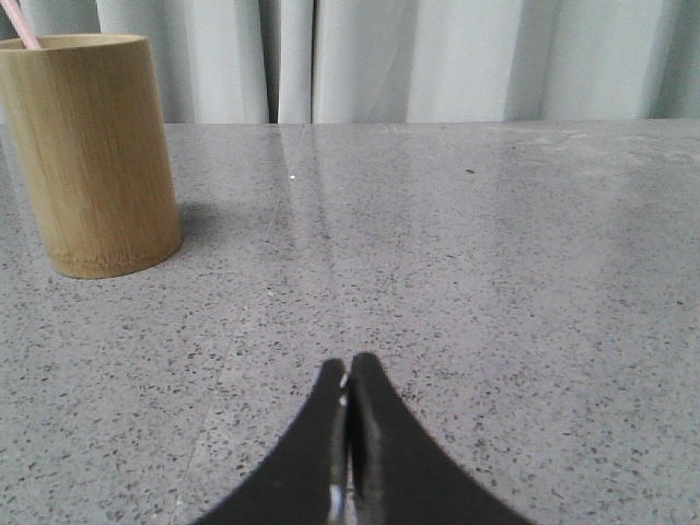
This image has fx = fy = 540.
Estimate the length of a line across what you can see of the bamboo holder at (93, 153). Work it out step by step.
Actual size ≈ 14.7 cm
Edges: (69, 35), (109, 276)
Size in the image = √((109 - 69)² + (276 - 35)²) = 244 px
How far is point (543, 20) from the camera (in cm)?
61.9
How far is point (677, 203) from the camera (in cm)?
41.9
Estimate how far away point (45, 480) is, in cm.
19.1
